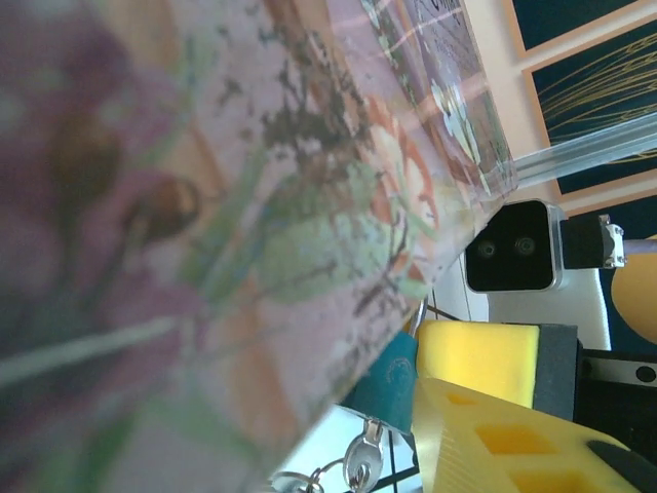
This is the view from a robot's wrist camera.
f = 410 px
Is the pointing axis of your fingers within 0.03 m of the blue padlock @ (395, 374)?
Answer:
yep
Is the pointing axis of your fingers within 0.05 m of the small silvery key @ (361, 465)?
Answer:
nope
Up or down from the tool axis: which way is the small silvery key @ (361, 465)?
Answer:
down
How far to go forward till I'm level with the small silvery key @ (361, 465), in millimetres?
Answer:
about 48 mm
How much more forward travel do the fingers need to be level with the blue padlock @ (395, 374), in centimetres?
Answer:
about 1.2 cm
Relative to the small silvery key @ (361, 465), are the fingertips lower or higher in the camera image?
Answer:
higher
